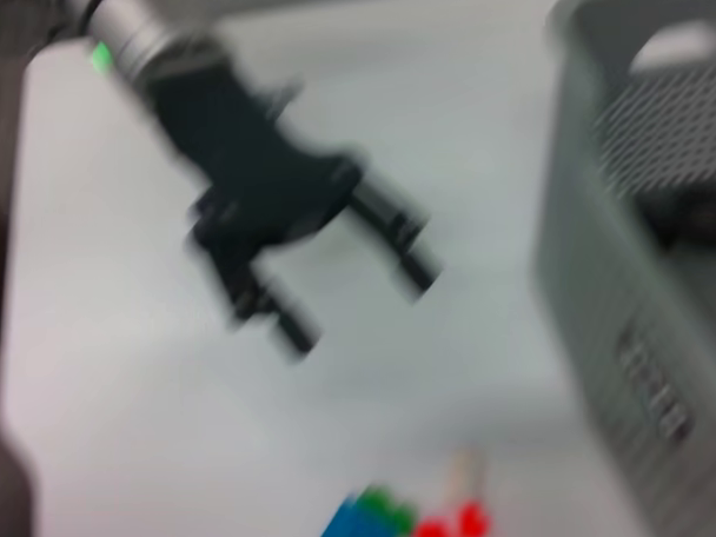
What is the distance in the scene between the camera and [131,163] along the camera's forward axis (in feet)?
1.900

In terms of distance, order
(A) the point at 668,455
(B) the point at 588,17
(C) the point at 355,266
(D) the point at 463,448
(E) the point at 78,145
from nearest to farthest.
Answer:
(A) the point at 668,455 < (B) the point at 588,17 < (D) the point at 463,448 < (C) the point at 355,266 < (E) the point at 78,145

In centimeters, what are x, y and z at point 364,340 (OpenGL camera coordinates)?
(0.4, -4.7, -46.3)

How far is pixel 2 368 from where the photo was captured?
0.467 meters

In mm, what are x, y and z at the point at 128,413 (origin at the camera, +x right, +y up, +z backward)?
(-140, -89, -441)

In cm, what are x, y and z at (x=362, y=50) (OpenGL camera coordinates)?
(0.4, 20.1, -66.1)

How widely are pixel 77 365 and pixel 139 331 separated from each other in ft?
0.142

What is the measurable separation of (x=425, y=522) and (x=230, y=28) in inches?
21.82

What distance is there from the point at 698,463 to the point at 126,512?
0.297 metres

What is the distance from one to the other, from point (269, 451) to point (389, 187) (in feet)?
0.744

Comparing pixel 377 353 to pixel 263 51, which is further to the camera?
pixel 263 51

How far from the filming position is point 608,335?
1.074 feet

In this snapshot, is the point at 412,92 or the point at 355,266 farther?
the point at 412,92

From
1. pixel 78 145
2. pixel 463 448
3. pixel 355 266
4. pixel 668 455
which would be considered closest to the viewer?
pixel 668 455

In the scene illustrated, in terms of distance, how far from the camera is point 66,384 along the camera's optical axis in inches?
17.96

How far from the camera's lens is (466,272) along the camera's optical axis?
49.3cm

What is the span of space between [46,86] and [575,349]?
1.680 ft

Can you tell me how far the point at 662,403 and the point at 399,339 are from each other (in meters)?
0.200

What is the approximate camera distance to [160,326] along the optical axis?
48.0cm

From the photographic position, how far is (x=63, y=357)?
1.537ft

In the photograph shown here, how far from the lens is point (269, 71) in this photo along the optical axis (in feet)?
2.125

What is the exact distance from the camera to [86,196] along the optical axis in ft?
1.833

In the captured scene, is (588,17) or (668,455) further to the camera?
(588,17)
